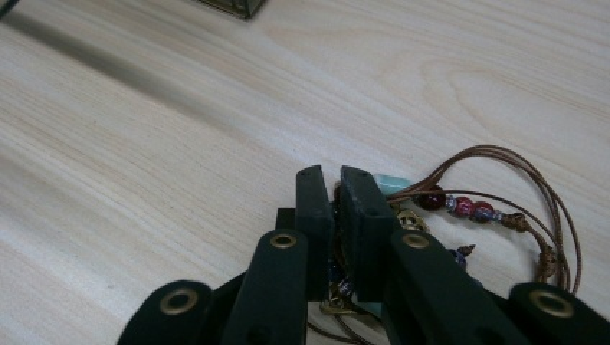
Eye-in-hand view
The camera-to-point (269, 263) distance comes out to 6.3 cm.
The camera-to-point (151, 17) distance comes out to 15.4 cm.
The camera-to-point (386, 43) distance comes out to 14.7 cm.
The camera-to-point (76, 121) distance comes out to 13.4 cm.
